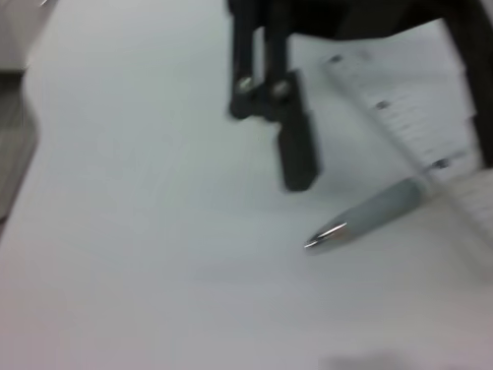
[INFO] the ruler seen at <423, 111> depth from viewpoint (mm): 308
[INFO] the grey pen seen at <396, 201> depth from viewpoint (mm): 264
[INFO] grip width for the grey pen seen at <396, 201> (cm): 1
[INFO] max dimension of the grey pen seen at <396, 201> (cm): 6
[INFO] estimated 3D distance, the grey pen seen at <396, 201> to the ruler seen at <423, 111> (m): 0.06
